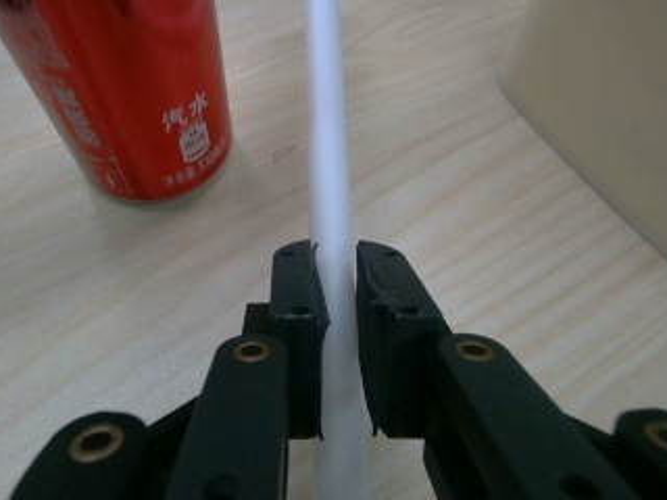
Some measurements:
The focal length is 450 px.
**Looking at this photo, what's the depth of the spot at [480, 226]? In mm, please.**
165 millimetres.

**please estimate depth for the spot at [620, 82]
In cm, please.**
15.2 centimetres.

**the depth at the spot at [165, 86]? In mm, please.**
117 millimetres.

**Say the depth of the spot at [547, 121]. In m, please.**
0.183 metres.

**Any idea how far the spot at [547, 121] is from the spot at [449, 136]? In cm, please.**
3.8 centimetres.

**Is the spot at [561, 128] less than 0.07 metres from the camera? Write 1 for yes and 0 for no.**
0

